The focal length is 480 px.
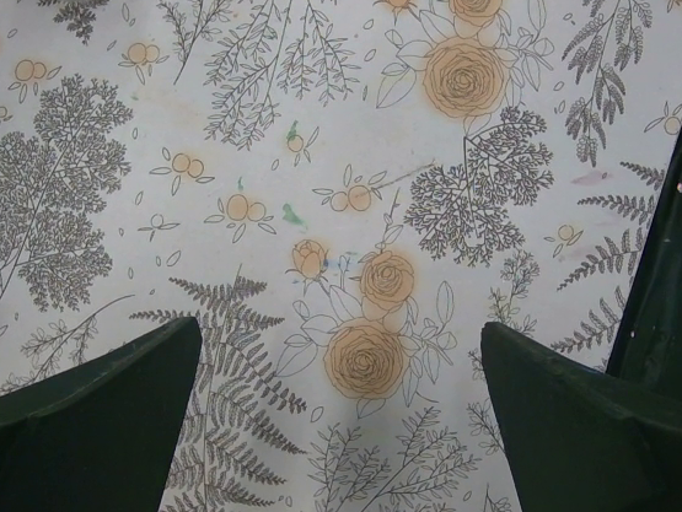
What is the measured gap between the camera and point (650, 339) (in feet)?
0.76

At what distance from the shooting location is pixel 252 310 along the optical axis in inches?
9.43

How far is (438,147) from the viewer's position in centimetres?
23.8

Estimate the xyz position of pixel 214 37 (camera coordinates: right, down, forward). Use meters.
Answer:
(-0.064, -0.110, 0.245)

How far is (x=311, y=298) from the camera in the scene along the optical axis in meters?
0.24

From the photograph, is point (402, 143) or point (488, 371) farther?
point (402, 143)

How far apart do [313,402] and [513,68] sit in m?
0.19

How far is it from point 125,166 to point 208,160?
43 millimetres

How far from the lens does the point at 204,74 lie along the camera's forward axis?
0.24 metres

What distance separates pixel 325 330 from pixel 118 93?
159mm

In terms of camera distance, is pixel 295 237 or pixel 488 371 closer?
pixel 488 371

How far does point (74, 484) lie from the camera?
82 millimetres

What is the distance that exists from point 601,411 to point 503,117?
0.615ft

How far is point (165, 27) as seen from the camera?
0.25m

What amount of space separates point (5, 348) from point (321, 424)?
0.17 meters

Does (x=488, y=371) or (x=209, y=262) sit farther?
(x=209, y=262)

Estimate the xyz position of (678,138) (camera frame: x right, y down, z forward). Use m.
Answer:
(0.166, -0.058, 0.235)

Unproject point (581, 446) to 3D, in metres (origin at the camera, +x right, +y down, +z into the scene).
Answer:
(0.044, 0.035, 0.086)

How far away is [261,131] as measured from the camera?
242mm

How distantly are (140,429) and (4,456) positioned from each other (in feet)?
0.14

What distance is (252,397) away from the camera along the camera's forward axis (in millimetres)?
238
